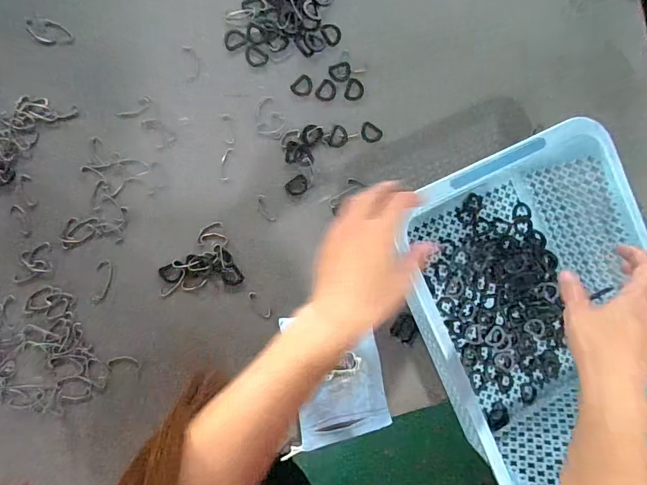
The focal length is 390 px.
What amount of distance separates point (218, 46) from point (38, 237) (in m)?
0.316

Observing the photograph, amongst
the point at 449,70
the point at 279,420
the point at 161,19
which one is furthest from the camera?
the point at 449,70

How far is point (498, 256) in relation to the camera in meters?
0.581

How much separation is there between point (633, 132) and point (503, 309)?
1.253ft

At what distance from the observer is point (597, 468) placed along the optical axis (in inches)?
12.06

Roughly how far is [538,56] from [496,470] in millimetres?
574

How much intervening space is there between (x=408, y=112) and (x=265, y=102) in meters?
0.200

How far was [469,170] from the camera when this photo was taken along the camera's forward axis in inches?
17.16

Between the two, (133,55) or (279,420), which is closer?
(279,420)

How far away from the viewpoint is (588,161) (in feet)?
1.674

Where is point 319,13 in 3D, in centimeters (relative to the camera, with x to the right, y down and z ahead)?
(-0.7, -30.1, 52.1)

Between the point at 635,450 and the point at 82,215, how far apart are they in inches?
21.86

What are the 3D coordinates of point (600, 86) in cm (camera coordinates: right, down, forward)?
(43.7, -24.8, 66.9)

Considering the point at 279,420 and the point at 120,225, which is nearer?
the point at 279,420

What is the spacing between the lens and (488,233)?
579mm

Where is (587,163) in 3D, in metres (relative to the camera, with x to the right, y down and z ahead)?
(0.320, -0.096, 0.512)

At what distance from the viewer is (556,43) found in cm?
63.4

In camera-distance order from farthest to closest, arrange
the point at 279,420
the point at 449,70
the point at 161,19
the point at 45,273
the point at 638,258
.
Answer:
the point at 449,70 > the point at 161,19 > the point at 45,273 > the point at 638,258 > the point at 279,420

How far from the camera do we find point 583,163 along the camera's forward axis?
51.7cm

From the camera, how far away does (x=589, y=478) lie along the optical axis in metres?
0.308

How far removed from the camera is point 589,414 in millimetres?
323

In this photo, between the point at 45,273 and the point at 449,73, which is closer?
the point at 45,273

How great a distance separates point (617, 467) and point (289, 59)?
0.515 metres
